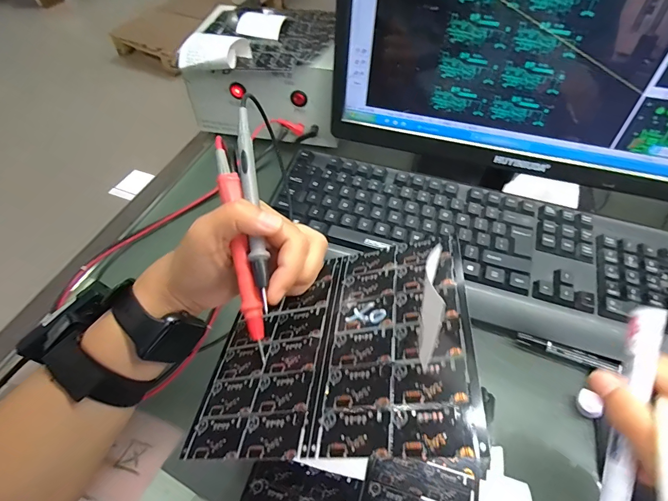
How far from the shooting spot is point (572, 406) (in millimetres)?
333

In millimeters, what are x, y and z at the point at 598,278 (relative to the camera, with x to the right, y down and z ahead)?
(262, 27, 372)

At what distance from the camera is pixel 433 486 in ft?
0.927

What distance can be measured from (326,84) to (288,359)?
13.80 inches

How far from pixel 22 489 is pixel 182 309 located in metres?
0.149

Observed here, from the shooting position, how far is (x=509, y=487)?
287 millimetres

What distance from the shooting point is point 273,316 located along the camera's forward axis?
268 mm

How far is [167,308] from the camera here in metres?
0.264

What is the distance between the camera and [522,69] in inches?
14.19

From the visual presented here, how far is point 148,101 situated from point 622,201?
3.942 ft

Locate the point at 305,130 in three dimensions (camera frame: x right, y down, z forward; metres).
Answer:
(-0.039, -0.163, 0.509)

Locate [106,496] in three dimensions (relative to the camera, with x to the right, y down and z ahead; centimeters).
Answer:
(-17.3, 18.7, 28.7)

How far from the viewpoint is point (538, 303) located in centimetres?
36.4

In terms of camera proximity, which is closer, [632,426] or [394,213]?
[632,426]

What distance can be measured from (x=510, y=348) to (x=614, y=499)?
0.145 meters

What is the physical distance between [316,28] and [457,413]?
0.478 m

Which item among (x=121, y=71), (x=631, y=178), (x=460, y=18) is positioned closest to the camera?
(x=460, y=18)

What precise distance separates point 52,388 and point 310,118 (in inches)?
15.59

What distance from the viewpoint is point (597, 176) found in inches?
15.81

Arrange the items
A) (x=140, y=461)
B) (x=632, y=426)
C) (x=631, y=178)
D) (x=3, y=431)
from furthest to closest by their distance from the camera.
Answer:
(x=631, y=178) > (x=140, y=461) > (x=3, y=431) > (x=632, y=426)

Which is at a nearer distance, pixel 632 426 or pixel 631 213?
pixel 632 426

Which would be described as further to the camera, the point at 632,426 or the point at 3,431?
the point at 3,431

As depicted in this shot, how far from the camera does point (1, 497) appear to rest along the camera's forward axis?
0.239 m
